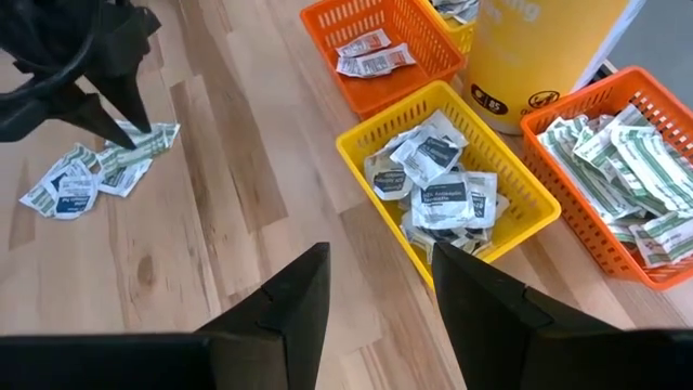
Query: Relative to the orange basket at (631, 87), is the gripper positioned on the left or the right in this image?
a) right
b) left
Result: b
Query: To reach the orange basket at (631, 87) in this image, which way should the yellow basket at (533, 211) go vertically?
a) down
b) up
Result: b
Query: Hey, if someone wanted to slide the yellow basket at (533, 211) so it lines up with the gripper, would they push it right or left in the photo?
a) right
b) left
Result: b
